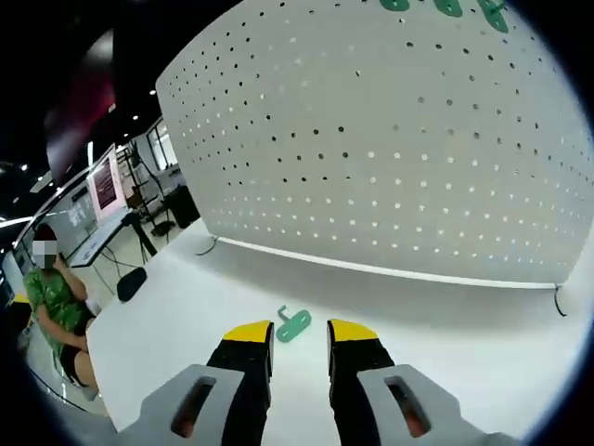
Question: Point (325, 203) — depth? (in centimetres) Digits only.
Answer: 22.1

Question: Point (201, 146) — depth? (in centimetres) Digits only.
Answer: 25.9

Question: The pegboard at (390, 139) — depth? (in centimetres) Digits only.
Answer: 14.7

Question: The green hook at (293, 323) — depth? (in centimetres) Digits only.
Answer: 19.0

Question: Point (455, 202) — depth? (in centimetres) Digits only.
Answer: 14.4

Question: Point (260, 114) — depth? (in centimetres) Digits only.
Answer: 18.8

